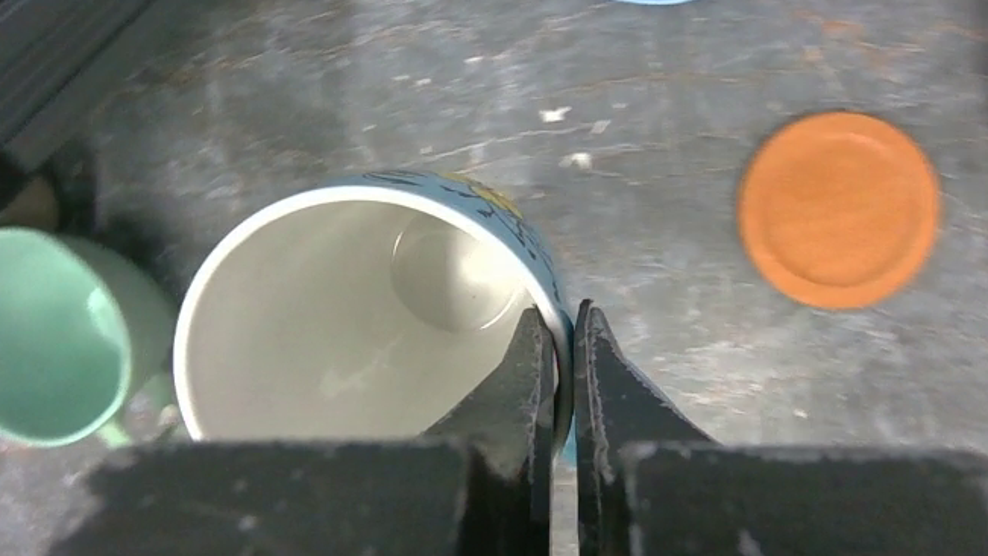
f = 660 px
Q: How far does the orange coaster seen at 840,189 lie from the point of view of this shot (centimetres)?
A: about 29.8 cm
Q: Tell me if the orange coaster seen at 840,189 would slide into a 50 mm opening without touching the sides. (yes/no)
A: no
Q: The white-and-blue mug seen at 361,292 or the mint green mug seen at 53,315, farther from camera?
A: the mint green mug
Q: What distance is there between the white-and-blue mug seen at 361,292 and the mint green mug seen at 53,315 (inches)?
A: about 9.3 in
